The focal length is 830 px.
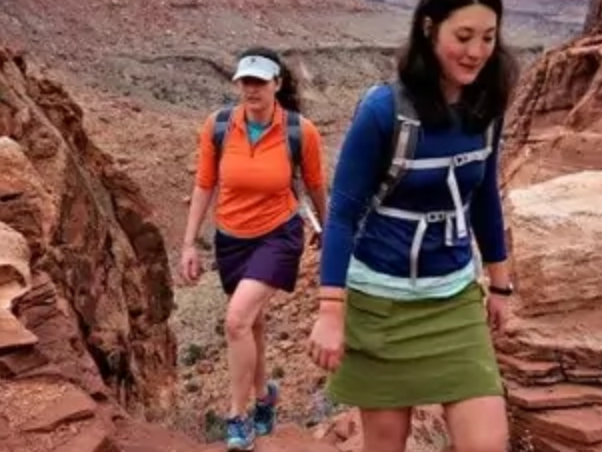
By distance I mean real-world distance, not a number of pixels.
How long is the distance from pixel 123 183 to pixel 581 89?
14594 millimetres

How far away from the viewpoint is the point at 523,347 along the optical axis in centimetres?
363

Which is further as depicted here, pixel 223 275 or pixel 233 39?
pixel 233 39

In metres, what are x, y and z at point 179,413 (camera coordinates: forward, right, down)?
(8.97, -1.33, 2.03)

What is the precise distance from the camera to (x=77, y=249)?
337 inches

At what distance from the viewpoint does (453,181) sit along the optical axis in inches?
96.9

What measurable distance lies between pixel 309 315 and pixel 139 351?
397 cm

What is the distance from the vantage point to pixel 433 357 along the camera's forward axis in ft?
8.22

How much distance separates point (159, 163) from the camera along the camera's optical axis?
3192cm

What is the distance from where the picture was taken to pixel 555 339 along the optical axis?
3615 mm

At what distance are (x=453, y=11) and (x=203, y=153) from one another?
1.72 meters

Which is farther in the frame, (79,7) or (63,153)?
(79,7)

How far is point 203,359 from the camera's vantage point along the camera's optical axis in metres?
13.8

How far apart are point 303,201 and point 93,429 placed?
1385mm

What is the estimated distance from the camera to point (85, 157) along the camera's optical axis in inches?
475

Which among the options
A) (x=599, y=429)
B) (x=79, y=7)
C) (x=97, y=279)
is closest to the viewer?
(x=599, y=429)

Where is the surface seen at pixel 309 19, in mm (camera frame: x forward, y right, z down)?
(78733, 659, -19545)

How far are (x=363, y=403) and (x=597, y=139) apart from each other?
17828mm

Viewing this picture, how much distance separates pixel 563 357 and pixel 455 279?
1295 millimetres

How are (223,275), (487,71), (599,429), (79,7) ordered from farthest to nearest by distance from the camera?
(79,7) → (223,275) → (599,429) → (487,71)

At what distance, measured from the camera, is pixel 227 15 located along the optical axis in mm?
70527

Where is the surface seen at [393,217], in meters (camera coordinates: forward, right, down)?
(2.48, 0.27, -0.03)

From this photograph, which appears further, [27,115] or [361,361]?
[27,115]
